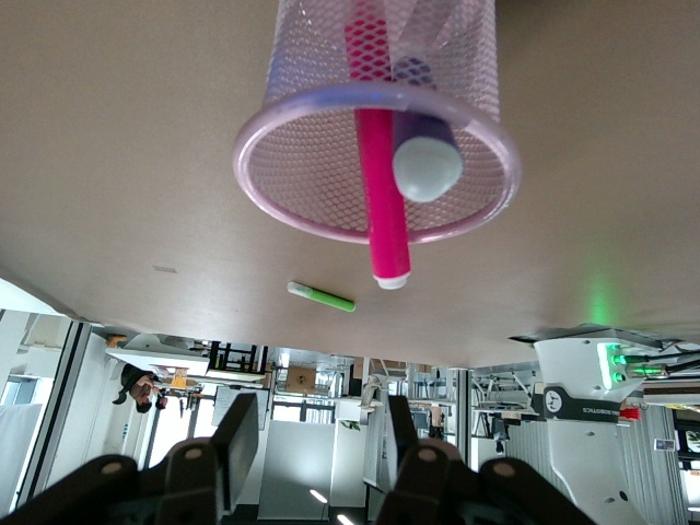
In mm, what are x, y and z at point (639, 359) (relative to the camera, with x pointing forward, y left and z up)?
(704, -481, -160)

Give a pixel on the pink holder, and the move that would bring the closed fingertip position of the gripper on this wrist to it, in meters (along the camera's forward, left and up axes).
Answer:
(318, 96), offset (-0.063, -0.003, 0.100)

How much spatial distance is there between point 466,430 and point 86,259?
125.7cm

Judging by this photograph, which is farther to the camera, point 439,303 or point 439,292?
point 439,303

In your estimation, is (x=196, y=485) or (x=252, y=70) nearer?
(x=196, y=485)

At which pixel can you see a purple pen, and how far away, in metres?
(421, 148), 0.103 metres

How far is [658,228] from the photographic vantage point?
1.146ft

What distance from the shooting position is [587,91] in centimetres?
21.3

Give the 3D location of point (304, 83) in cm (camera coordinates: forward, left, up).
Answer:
(11.2, 1.3, 4.8)

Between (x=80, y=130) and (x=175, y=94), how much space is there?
91 millimetres

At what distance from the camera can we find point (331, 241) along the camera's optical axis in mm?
433

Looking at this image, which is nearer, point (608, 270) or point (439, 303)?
point (608, 270)

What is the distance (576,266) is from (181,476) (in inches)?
17.49

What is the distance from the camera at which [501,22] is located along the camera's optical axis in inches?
7.05

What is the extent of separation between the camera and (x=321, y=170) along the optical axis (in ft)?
0.567

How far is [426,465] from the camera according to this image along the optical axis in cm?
11.0

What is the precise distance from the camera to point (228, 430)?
0.130 metres

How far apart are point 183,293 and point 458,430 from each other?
1.082 metres

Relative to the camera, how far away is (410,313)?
711mm

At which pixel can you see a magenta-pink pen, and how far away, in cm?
(377, 164), 14.0 cm
